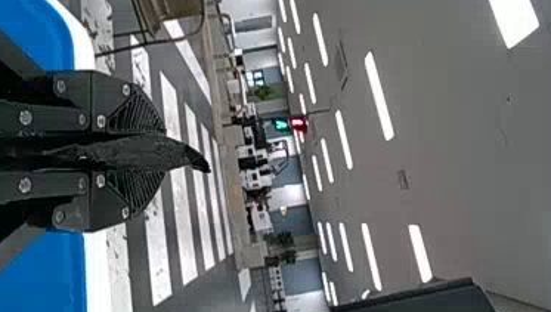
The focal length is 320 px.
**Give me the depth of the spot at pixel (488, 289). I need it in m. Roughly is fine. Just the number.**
2.8

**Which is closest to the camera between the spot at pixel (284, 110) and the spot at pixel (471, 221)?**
spot at pixel (471, 221)

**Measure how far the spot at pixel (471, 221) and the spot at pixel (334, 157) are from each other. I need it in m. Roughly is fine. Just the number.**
4.8

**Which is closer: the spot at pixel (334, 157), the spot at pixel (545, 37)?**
spot at pixel (545, 37)

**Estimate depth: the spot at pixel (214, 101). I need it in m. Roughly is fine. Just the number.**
6.6

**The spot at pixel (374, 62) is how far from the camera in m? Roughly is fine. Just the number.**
4.2

